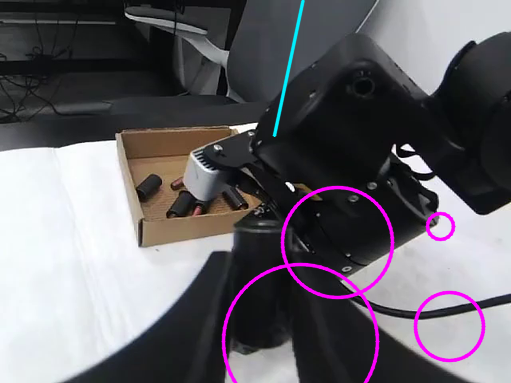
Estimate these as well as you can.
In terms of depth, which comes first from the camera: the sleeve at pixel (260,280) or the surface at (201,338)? surface at (201,338)
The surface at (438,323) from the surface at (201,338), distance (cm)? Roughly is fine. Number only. 40
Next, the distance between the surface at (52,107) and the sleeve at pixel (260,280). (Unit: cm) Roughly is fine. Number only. 192
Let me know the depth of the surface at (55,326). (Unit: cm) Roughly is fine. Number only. 32
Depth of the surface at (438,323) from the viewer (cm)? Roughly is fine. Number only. 40
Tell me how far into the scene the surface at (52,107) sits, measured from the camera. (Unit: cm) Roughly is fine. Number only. 177
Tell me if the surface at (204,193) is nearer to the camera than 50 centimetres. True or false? True.
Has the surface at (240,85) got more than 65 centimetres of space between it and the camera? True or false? True.
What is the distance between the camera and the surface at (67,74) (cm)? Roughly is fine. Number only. 201
